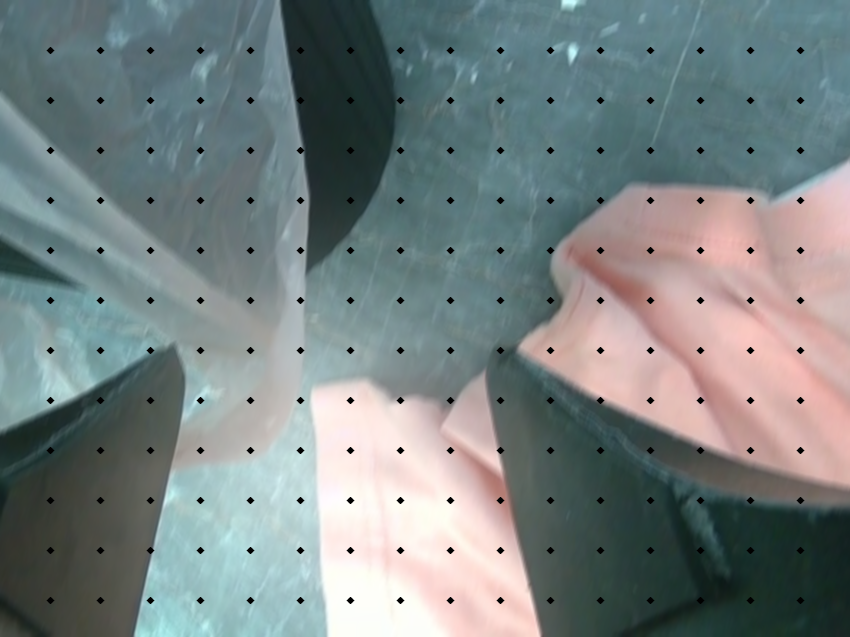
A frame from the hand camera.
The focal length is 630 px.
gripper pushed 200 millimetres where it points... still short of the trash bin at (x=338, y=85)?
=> no
